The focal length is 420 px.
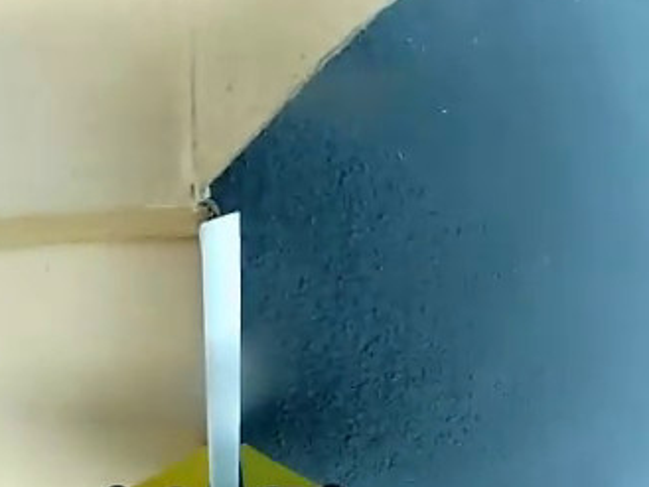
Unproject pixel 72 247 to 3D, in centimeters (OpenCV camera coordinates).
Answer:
(-6.1, -0.1, 8.9)

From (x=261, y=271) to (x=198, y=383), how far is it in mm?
33

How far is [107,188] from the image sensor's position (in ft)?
0.298

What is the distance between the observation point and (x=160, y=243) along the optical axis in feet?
0.308

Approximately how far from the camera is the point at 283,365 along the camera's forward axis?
0.102 m

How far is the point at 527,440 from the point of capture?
0.122m

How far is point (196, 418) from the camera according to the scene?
0.095 meters

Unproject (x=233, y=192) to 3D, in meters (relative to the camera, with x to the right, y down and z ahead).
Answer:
(-0.022, -0.013, 0.099)

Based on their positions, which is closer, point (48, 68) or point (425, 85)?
point (48, 68)

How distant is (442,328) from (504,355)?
2.6cm

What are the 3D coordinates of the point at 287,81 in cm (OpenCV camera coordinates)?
(-0.8, -4.2, 10.3)

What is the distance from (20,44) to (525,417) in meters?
0.194

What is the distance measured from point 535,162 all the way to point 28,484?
18.1 cm

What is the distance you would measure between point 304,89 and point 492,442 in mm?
120

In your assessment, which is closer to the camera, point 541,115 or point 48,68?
point 48,68

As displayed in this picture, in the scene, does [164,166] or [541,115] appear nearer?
[164,166]

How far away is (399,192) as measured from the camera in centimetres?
11.0

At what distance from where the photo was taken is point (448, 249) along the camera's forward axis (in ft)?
0.371

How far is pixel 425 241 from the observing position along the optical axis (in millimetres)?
111

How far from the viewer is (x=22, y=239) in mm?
85

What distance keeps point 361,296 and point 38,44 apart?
11.3cm
